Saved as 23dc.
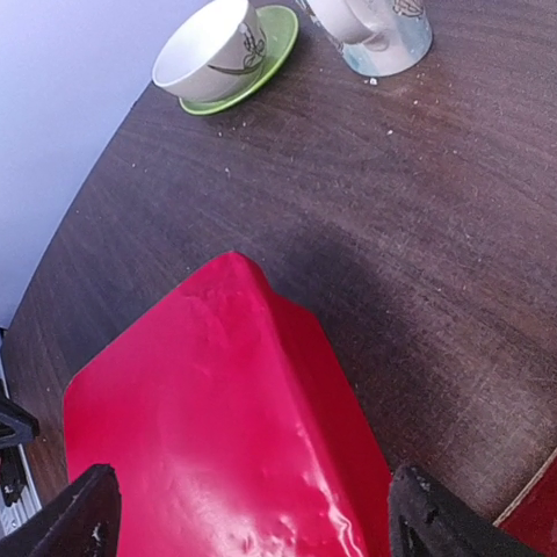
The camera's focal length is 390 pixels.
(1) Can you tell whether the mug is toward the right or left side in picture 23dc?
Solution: Right
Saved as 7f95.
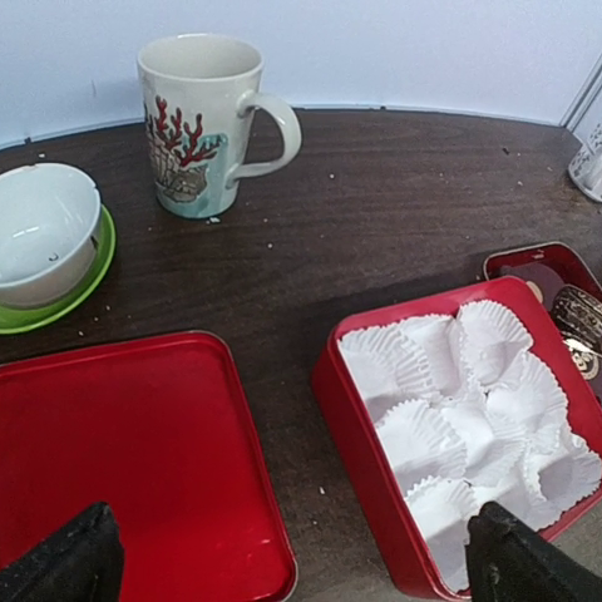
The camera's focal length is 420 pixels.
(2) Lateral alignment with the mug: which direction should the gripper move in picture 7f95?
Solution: Left
